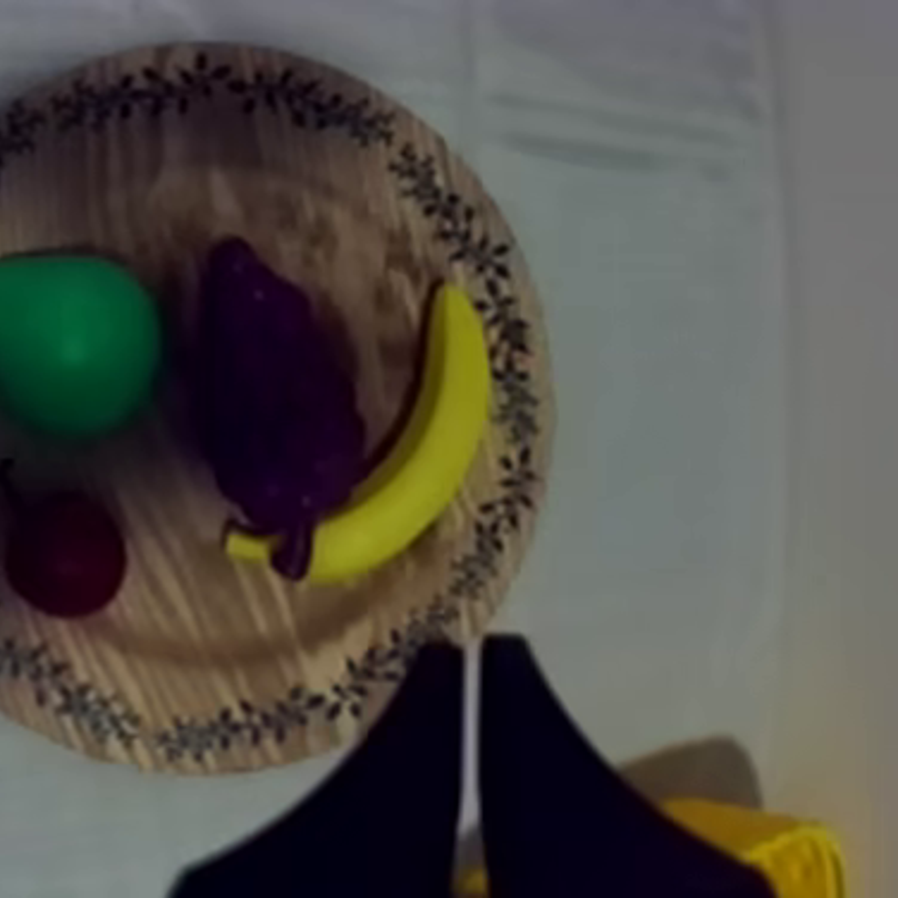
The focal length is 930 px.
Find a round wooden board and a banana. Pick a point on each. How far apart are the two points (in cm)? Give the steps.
Round wooden board: pixel (189, 144), depth ~ 35.2 cm
Banana: pixel (407, 490), depth ~ 37.7 cm
Offset across the image ~ 16.9 cm
Depth offset = 37.7 - 35.2 = 2.5 cm
Distance = sqrt(offset across the image**2 + depth offset**2) = sqrt(16.9**2 + 2.5**2) = 17.1 cm
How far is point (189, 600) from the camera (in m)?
0.368
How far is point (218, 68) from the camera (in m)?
0.351
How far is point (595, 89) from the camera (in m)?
0.453
